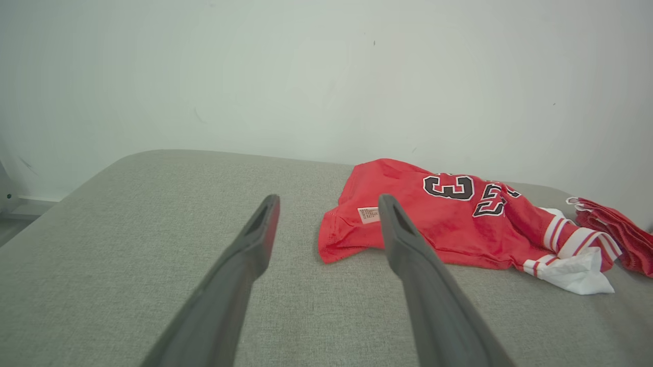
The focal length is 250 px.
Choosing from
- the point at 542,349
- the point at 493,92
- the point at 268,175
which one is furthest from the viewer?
the point at 493,92

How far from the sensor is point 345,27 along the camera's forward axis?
0.537 metres

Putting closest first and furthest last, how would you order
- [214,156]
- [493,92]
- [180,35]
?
[214,156]
[180,35]
[493,92]

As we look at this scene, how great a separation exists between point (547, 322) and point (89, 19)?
87.9cm

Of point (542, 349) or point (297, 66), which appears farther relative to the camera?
point (297, 66)

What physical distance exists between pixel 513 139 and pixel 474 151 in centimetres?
12.0

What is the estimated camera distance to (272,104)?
59.6 cm

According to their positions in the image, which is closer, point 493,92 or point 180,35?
point 180,35

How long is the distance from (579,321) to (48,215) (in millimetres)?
614

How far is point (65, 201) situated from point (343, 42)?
0.556 m

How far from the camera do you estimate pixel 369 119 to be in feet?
2.090

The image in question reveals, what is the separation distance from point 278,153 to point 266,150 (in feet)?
0.104

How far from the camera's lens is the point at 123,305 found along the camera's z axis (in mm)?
197

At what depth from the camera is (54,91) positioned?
531 millimetres

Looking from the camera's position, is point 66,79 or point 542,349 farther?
point 66,79

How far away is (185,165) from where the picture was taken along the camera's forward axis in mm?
404

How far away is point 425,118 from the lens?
651mm

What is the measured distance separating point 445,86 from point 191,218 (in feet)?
2.057

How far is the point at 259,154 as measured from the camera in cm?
65.1

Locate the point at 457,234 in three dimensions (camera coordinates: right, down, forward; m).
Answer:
(0.176, 0.077, 0.324)

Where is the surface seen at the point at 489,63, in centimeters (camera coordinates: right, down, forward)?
(41.1, -27.8, 60.2)

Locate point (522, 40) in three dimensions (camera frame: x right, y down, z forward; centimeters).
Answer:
(48.4, -33.2, 58.2)

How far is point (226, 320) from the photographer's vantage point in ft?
0.198
